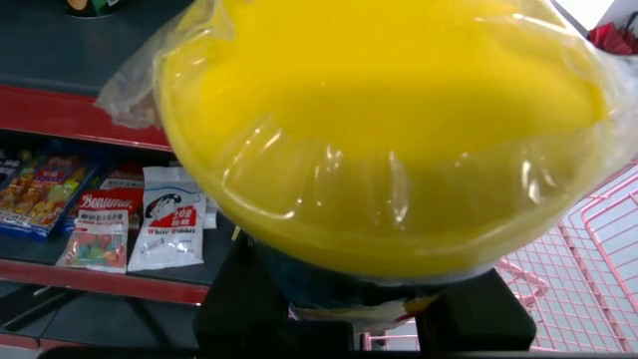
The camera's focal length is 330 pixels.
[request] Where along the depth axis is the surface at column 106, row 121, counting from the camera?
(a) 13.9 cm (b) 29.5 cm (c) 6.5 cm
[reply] b
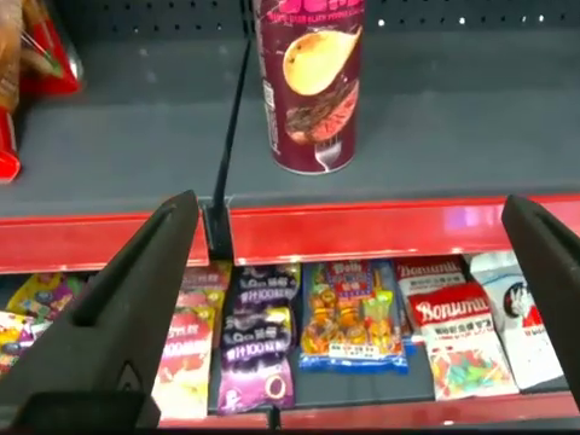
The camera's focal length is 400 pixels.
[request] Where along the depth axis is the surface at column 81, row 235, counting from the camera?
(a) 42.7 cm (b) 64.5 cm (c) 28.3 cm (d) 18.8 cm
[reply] c
